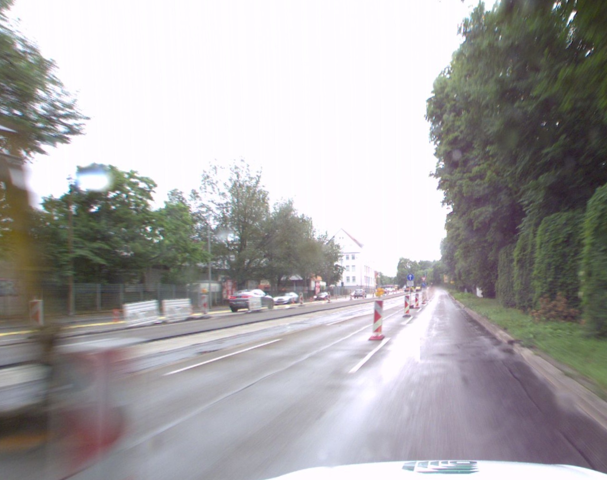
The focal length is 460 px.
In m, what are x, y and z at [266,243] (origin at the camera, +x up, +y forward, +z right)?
(-0.63, 69.12, -4.51)

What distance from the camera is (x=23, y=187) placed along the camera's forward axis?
5.19 m

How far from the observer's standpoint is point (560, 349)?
8.36 m

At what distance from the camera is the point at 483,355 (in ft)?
31.5

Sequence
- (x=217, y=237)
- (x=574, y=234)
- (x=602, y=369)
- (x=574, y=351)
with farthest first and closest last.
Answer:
(x=217, y=237)
(x=574, y=234)
(x=574, y=351)
(x=602, y=369)

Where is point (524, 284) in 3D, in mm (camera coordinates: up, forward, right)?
(-2039, 20590, 10744)

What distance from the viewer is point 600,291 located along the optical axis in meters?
11.0

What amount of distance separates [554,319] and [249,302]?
73.8 ft

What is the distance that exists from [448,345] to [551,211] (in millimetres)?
10179

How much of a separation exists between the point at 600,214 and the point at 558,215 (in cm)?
498

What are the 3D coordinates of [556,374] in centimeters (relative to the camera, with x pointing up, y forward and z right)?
(-208, 640, 396)

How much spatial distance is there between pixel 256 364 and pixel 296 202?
5710 cm

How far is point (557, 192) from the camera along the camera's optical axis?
56.7 ft

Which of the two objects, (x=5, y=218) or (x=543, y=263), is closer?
(x=5, y=218)

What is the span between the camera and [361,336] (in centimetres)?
1512

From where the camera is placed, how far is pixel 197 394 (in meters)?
3.12

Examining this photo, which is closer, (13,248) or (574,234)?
(13,248)

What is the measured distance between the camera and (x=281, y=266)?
66063mm

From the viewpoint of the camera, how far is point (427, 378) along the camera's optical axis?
731 centimetres

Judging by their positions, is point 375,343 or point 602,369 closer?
point 602,369

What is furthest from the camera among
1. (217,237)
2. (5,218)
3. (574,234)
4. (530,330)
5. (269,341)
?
(217,237)

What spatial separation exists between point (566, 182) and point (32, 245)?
17.6 m

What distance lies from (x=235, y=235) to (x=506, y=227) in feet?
133
